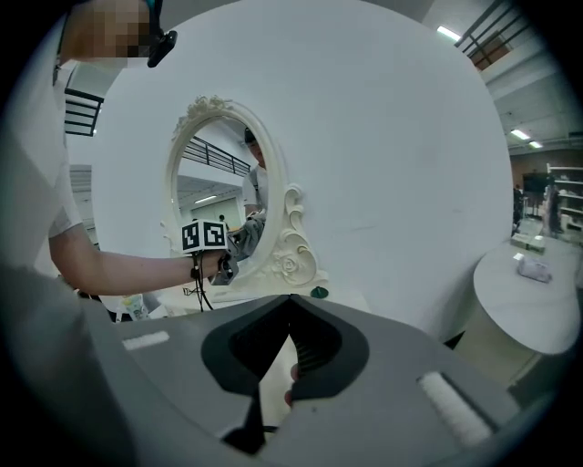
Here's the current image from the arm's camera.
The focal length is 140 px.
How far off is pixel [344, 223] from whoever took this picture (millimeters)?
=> About 407 millimeters from the camera.
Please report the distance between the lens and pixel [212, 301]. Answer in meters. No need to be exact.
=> It's 0.47 meters away.
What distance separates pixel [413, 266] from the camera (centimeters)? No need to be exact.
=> It's 41 centimeters away.
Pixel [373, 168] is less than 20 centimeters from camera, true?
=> no
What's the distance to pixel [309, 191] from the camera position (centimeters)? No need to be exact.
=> It's 40 centimeters away.
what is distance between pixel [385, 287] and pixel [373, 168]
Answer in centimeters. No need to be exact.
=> ~42 centimeters
